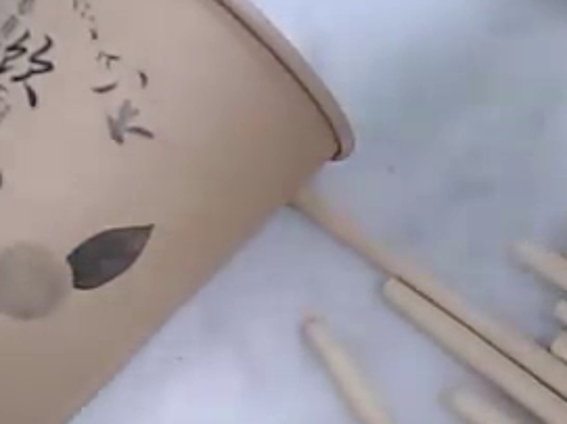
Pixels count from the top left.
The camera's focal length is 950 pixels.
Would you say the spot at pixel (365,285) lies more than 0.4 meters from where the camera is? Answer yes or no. No.
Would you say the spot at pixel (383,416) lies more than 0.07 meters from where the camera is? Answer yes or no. Yes.
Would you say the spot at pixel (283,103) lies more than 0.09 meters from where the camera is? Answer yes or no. Yes.
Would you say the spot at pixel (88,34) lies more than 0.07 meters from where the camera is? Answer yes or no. Yes.
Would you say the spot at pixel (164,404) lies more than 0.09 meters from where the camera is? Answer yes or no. Yes.
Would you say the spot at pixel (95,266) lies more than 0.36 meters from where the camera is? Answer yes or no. No.
